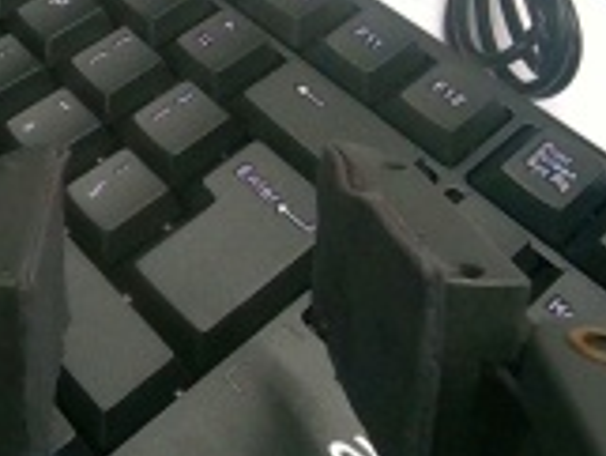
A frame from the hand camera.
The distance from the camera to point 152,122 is 14.6 cm.
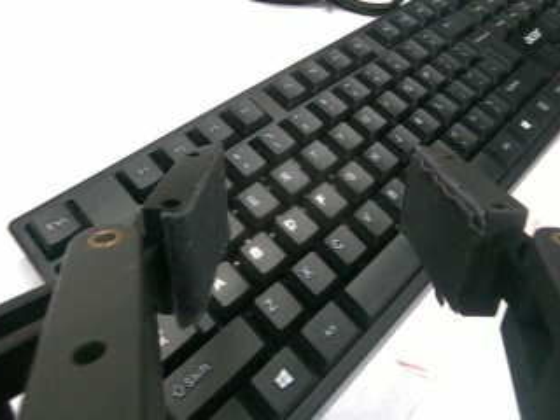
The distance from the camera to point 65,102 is 20.2 cm.
